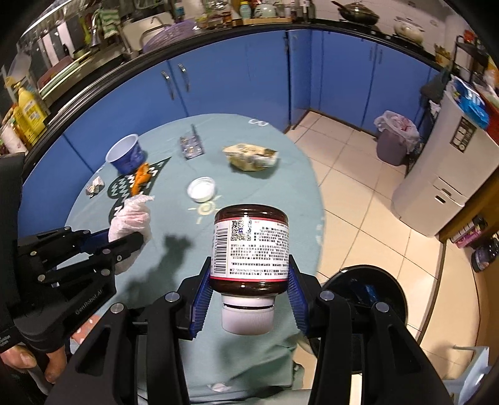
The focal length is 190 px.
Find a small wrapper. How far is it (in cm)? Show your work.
Location: (250, 158)
Endpoints: (224, 153), (275, 163)
Size in the image = sqrt((275 - 224)^2 + (163 - 153)^2) = 52 px
Physical size: about 7.5 cm
Distance = focal length * physical size / size in the image = 190 * 7.5 / 52 = 27.4 cm
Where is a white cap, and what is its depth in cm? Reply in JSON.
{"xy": [245, 315], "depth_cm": 8.6}
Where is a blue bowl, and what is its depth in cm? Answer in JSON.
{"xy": [125, 155], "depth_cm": 30.2}
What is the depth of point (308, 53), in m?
0.924
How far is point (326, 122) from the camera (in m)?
1.313
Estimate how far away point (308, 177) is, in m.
0.268
